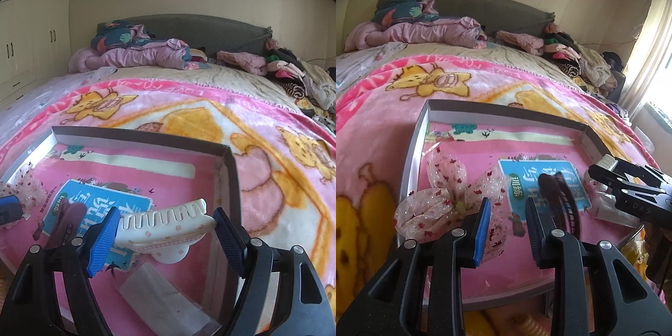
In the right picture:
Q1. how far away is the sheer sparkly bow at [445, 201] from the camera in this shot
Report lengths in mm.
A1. About 112 millimeters.

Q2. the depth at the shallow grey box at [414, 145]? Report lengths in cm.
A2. Somewhere near 13.8 centimeters.

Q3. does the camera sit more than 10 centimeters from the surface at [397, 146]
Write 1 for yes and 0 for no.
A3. 1

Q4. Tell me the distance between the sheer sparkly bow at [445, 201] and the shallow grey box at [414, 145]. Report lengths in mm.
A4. Around 70 millimeters.

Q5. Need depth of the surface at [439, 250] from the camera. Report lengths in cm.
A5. Close to 6.3 centimeters.

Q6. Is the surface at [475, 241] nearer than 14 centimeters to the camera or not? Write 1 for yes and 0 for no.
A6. 1

